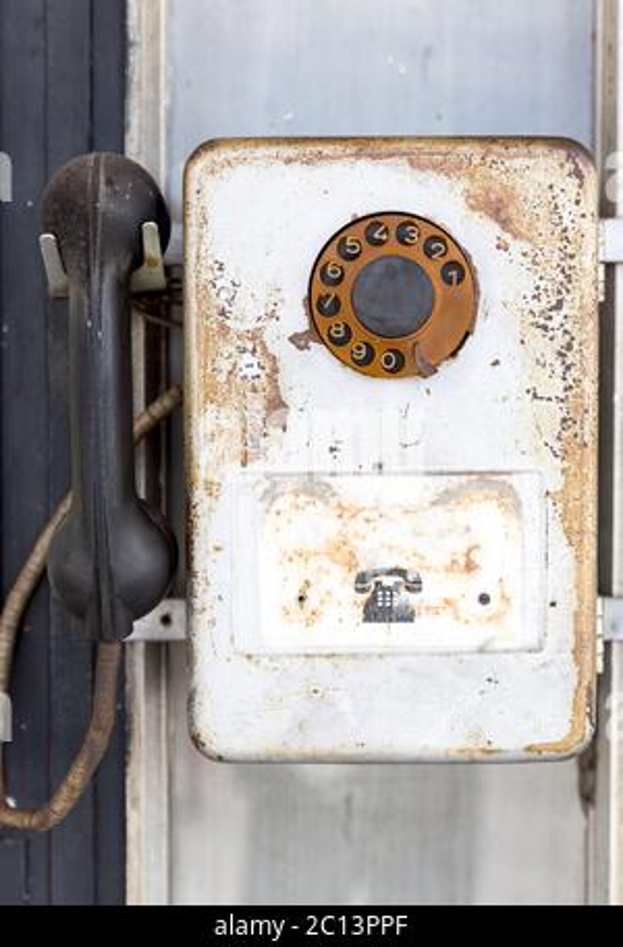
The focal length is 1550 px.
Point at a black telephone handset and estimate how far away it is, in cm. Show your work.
Location: (102, 462)
Endpoints: (98, 154), (111, 640)
Size in the image = √((111 − 98)² + (640 − 154)²) = 486 px
Physical size ≈ 22.5 cm
Depth = focal length × physical size / size in the image = 1550 × 22.5 / 486 = 71.8 cm
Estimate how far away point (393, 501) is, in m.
0.72
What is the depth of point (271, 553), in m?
0.73
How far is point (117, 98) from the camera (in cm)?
84.6
